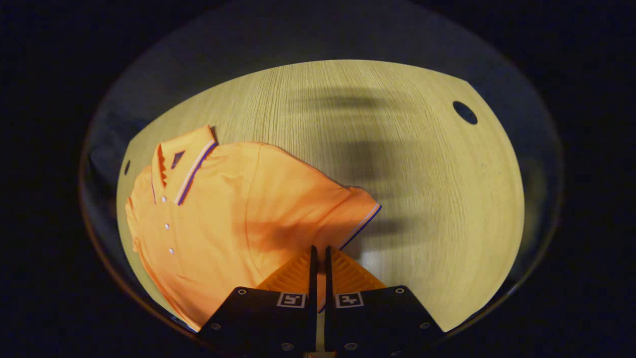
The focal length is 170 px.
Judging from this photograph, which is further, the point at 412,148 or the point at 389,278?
the point at 412,148

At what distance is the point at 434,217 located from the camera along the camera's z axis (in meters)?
0.130

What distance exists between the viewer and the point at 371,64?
20.2cm

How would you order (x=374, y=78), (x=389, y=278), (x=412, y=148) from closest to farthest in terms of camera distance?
(x=389, y=278) < (x=412, y=148) < (x=374, y=78)

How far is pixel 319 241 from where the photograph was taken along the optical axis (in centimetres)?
13.4

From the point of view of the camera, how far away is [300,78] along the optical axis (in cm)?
20.3

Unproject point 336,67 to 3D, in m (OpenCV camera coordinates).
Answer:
(0.031, -0.206, 0.205)

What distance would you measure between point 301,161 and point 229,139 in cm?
10.7

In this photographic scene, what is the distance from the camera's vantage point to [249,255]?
0.455 feet

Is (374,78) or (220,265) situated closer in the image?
(220,265)

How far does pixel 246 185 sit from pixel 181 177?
11.0 cm

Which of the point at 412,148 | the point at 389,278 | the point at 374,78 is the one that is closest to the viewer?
the point at 389,278

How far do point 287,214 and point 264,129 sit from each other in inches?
4.58

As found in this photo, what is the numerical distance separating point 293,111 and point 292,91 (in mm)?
47

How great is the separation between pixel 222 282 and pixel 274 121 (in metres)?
0.229

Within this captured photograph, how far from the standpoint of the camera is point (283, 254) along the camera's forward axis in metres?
0.136

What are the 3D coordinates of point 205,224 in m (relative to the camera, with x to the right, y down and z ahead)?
(-0.130, 0.059, 0.147)

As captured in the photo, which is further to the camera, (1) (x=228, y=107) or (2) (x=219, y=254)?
(1) (x=228, y=107)

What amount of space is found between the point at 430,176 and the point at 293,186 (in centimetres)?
14.3

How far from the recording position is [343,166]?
0.157 metres

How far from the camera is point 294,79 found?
0.204 meters

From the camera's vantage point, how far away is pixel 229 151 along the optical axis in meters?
0.172

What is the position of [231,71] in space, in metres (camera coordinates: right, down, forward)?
(-0.162, -0.231, 0.206)
